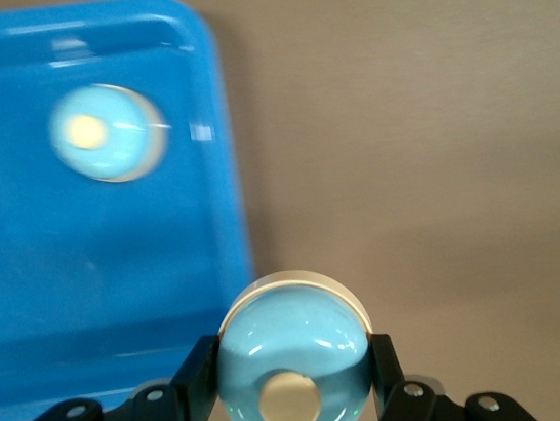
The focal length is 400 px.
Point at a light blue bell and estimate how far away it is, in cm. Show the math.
Location: (293, 353)
Edges: (217, 361), (369, 361)
Apparent span = 369 - 217 = 152 px
True span ≈ 5.2 cm
Depth = focal length · true span / apparent span = 400 · 5.2 / 152 = 13.7 cm
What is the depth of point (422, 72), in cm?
28.1
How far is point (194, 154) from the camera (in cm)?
28.0
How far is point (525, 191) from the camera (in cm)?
29.6
